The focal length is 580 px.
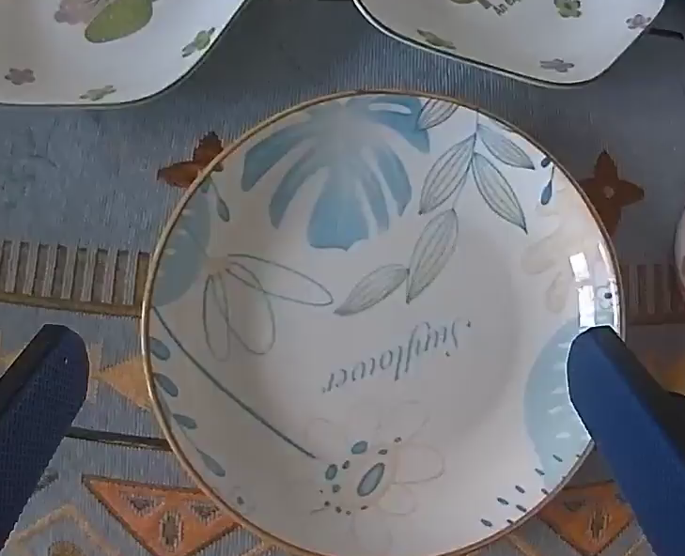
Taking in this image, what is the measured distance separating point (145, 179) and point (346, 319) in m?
0.114

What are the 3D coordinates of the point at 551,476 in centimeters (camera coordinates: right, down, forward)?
(8.7, 8.7, 22.4)

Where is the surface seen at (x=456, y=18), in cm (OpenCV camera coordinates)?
(6.0, -13.1, 27.1)

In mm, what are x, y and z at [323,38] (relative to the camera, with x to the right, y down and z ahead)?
(-9, -121, 273)

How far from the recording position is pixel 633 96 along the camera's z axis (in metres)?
0.281

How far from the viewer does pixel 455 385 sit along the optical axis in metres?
0.248

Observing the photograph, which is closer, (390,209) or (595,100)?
(390,209)

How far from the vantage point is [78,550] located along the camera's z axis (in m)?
0.233

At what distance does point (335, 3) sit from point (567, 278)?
181mm

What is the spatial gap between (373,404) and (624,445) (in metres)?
0.162

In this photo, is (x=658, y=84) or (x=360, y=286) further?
(x=658, y=84)

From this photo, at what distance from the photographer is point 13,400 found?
8.3cm

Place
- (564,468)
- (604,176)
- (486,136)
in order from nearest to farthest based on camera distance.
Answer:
(564,468) → (486,136) → (604,176)

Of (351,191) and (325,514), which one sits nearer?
(325,514)

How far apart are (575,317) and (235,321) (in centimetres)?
14.9

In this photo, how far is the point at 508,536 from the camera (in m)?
0.247

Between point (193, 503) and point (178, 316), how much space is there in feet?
0.288

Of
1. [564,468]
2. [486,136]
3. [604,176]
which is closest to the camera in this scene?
[564,468]

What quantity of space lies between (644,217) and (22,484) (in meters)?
0.290

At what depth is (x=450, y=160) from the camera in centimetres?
25.4

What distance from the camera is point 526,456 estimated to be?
23.4cm

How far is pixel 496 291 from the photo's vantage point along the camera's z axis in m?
0.253

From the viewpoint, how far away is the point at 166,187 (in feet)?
0.848
